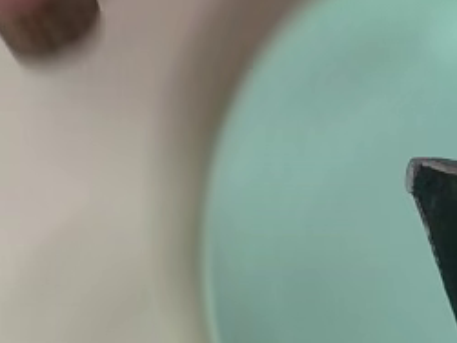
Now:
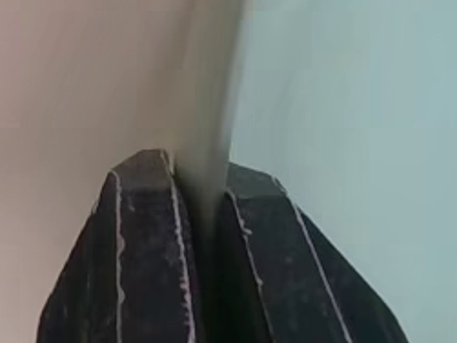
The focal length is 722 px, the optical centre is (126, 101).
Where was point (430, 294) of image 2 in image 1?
out of view
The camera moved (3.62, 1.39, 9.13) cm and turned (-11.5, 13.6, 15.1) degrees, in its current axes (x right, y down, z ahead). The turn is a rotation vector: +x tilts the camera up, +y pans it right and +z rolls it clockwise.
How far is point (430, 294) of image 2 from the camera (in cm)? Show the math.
Same point in image 1: out of view, so can't triangulate
Depth by eye: about 15.5 cm
